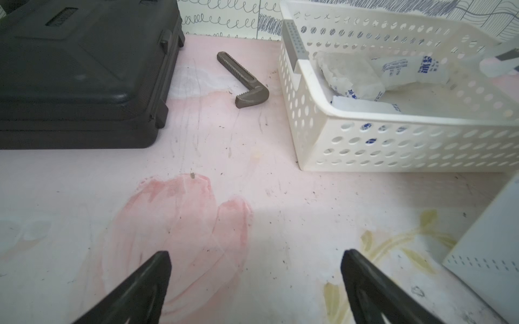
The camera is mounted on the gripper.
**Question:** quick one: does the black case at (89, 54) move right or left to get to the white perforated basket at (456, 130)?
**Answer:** right

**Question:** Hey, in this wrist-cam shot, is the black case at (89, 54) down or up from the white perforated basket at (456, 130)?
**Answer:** up

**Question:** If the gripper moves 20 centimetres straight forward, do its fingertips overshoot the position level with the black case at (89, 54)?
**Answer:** Yes

